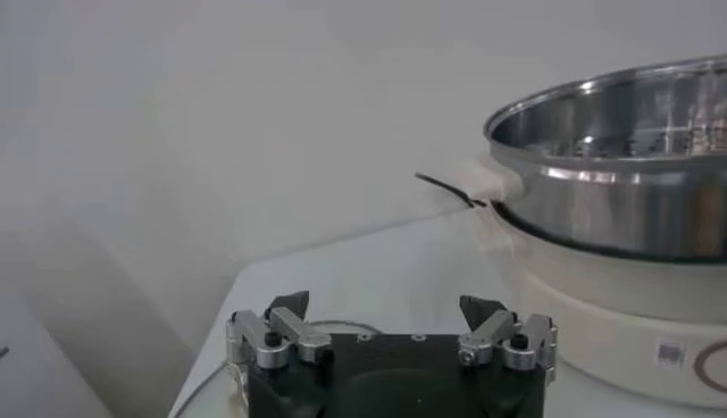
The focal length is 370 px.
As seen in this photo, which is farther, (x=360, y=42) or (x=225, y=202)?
(x=225, y=202)

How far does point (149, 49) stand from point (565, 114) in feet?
2.007

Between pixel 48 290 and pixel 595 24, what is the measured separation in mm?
1103

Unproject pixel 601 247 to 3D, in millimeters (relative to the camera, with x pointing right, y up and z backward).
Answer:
(172, -26, -271)

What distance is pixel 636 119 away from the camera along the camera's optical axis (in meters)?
0.433

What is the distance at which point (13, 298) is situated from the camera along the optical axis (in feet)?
1.985

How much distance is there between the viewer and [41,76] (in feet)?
1.929

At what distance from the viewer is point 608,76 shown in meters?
0.432

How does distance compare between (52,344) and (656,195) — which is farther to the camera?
(52,344)

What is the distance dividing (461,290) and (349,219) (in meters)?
0.276

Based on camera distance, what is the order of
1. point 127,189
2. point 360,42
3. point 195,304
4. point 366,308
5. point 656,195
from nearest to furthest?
point 656,195 → point 366,308 → point 360,42 → point 127,189 → point 195,304

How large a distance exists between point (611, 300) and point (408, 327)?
0.808ft

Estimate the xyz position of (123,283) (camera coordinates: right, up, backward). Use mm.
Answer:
(-481, -144, -735)

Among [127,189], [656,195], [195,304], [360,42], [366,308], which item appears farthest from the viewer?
[195,304]

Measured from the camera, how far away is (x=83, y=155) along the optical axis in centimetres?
63.7

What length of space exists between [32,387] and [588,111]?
901 mm

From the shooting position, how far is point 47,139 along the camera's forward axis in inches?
24.54

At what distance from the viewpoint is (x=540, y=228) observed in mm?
311

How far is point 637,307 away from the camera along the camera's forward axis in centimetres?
27.6

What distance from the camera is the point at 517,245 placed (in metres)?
0.332

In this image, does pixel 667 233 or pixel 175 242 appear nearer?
pixel 667 233

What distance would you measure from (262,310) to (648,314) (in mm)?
488

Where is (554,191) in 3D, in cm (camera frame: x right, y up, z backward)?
(14.2, 1.5, -27.9)
